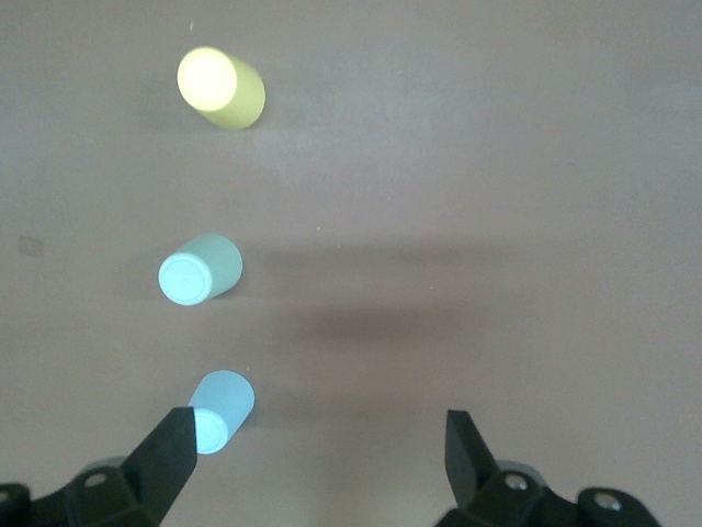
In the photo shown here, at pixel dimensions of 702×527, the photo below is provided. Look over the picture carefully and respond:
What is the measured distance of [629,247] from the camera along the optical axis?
0.505 m

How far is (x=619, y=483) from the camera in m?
0.572

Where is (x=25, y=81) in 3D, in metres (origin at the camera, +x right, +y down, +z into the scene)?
(-0.371, -0.207, 0.476)

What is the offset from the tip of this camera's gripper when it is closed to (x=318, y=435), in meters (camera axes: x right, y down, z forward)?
(-0.036, 0.166, 0.400)

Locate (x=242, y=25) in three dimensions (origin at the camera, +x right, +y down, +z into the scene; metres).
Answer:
(-0.121, -0.262, 0.462)

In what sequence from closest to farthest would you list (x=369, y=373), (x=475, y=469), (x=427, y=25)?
1. (x=475, y=469)
2. (x=427, y=25)
3. (x=369, y=373)

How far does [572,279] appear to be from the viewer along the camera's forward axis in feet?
1.688

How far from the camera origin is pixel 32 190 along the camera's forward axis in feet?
1.645

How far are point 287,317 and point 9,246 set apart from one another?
35.3 cm

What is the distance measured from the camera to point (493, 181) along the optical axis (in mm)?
492

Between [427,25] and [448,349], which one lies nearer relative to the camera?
[427,25]

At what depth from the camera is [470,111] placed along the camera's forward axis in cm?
47.6

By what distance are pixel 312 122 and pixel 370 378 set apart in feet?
1.053

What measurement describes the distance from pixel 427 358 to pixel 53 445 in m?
0.519

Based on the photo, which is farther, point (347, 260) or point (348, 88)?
point (347, 260)

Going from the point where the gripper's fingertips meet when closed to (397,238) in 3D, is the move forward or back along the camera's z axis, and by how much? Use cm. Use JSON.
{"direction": "forward", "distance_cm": 34.4}

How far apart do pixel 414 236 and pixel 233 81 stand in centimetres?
25.6

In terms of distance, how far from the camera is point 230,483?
581mm

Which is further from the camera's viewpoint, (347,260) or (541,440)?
(541,440)

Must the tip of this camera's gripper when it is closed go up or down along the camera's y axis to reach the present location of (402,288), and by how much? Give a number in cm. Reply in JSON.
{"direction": "up", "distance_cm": 3.2}

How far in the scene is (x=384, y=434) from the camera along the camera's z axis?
0.561m

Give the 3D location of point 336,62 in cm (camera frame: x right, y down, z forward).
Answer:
(-1.9, -22.5, 46.8)

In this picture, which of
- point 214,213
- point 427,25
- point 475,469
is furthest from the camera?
point 214,213

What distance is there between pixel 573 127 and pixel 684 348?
1.035 ft

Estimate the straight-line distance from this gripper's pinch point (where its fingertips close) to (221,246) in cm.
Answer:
36.0

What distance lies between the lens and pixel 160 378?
1.806 feet

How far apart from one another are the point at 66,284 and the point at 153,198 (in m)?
0.161
